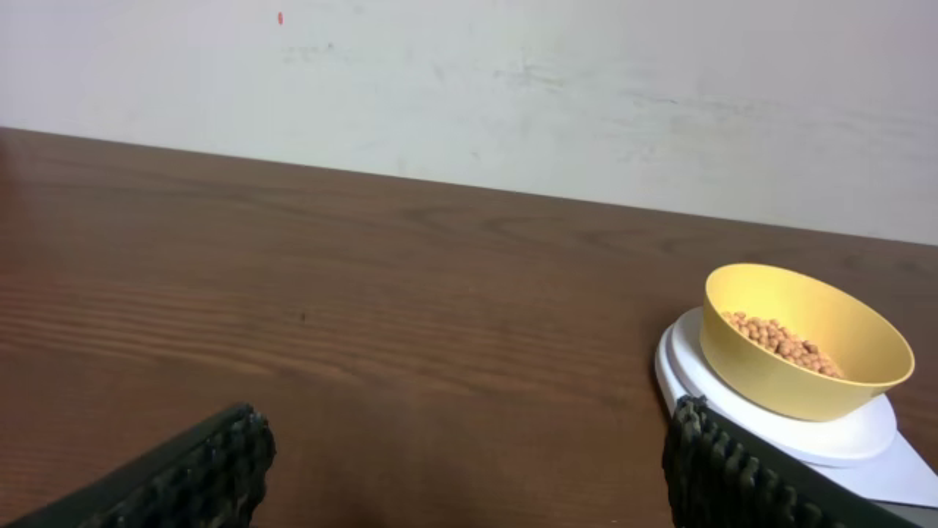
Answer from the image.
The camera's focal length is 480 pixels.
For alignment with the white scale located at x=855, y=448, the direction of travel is right.
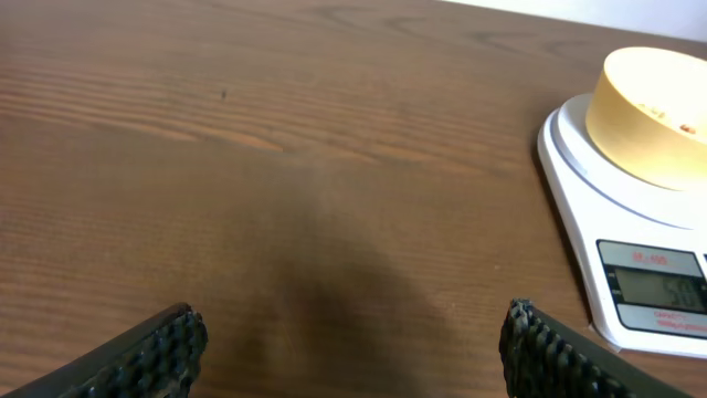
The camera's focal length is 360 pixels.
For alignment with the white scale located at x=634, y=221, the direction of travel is right.
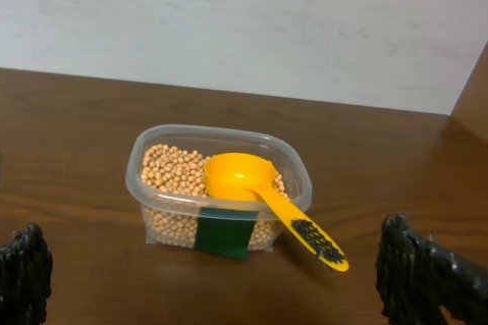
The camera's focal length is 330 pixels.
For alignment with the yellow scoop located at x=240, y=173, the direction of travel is right.
